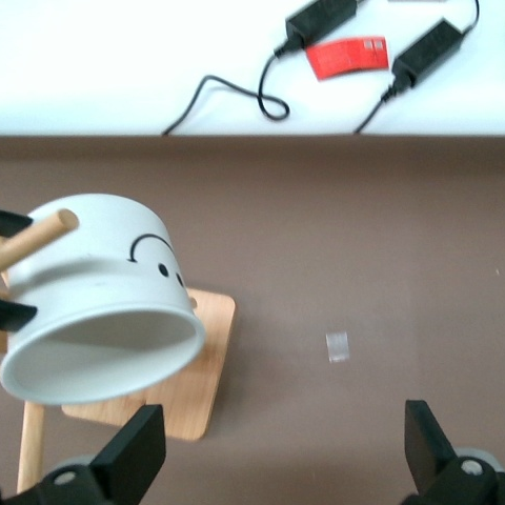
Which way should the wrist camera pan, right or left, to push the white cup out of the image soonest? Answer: right
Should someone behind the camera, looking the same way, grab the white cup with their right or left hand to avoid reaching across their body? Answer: left
